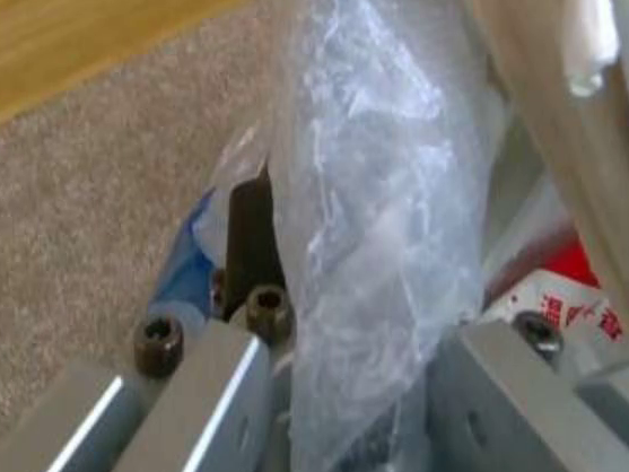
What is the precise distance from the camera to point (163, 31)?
1.412 feet

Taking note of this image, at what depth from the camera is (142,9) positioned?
39.8cm

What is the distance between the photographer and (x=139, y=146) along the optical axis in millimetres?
396

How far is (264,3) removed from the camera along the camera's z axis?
0.49 metres

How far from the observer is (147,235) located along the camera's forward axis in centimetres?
37.3

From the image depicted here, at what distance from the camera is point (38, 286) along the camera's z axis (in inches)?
13.21

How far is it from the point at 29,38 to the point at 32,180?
2.85 inches

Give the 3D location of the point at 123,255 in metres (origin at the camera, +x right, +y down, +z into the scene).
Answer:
(-0.129, 0.010, 0.361)

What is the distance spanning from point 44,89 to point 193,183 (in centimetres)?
12.0

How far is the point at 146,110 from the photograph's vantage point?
0.41 metres

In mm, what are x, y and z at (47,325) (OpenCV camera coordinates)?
(-165, 42, 328)

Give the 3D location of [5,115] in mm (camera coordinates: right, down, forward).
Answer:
(-219, -63, 363)

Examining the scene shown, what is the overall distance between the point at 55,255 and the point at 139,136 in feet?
0.31

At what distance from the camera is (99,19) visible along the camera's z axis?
37.3 cm

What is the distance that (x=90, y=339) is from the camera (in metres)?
0.33
